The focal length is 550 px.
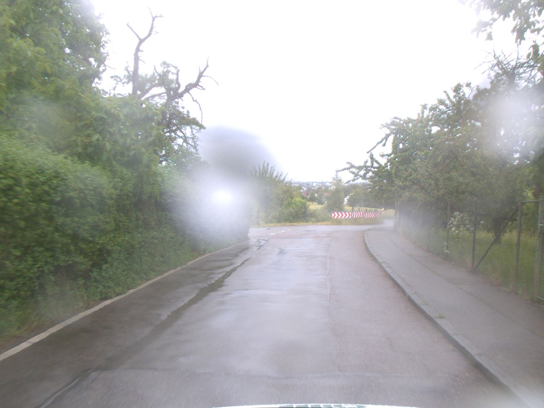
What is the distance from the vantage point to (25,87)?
9.03 metres

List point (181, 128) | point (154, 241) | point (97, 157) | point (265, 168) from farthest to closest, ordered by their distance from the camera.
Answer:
point (265, 168)
point (181, 128)
point (154, 241)
point (97, 157)

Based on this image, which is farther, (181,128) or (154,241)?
(181,128)

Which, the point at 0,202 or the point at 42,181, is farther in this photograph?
the point at 42,181

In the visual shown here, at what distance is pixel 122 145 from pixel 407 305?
5026mm

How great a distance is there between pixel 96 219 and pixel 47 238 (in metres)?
0.97

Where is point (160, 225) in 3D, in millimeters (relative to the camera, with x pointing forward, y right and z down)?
(11181, -2254, 415)

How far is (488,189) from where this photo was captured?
18.7 meters

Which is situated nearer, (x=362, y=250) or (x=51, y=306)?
(x=51, y=306)

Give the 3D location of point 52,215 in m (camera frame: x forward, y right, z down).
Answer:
(6.57, -2.58, 0.13)

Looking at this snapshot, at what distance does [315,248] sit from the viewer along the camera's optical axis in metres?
19.4

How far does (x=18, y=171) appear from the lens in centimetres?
572

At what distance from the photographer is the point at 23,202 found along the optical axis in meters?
5.92

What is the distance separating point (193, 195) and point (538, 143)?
8.33 metres

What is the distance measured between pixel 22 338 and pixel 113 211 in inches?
106

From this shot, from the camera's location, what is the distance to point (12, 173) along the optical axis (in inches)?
220

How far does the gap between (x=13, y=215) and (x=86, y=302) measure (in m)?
2.18

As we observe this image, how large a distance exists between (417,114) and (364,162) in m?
4.54

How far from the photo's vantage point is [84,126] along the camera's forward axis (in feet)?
27.5

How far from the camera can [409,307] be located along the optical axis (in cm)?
824

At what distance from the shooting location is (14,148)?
6149 mm

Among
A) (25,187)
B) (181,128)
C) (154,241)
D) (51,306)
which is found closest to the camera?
(25,187)

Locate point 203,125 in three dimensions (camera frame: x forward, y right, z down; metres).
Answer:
(20.44, -2.55, -2.75)
